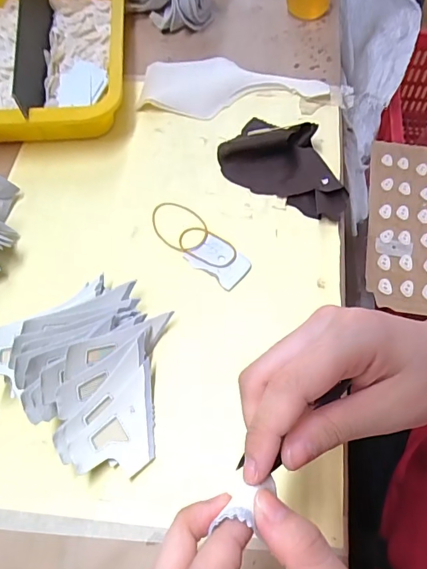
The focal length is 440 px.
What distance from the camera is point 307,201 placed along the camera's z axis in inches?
16.33

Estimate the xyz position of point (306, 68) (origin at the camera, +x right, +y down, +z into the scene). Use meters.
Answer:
(0.104, -0.238, 0.529)

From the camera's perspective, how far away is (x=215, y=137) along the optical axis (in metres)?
0.469

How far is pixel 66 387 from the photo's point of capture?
294 millimetres

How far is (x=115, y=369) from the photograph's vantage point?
31.3 centimetres

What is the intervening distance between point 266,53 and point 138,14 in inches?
6.51

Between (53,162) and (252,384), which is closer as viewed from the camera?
(252,384)

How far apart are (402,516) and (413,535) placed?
0.018 m

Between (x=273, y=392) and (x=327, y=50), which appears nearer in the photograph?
(x=273, y=392)

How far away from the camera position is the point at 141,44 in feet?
1.826

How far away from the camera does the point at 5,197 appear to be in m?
0.417

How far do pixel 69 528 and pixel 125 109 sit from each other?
0.405m

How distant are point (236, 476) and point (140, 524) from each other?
0.071m

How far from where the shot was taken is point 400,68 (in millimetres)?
773

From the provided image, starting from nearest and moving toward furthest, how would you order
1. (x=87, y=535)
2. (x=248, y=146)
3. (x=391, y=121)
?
(x=87, y=535)
(x=248, y=146)
(x=391, y=121)

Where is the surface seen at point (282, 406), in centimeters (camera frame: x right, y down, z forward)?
(2.8, 4.9, 17.3)

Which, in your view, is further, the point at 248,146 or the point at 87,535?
the point at 248,146

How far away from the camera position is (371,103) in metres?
0.765

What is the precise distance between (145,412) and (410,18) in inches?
30.47

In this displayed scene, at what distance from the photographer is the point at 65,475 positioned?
0.951ft

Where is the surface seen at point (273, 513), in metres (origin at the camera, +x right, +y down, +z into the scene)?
(0.023, 0.088, 0.160)

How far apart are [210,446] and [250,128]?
0.315 metres

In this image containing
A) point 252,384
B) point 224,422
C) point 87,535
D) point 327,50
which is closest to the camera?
point 252,384
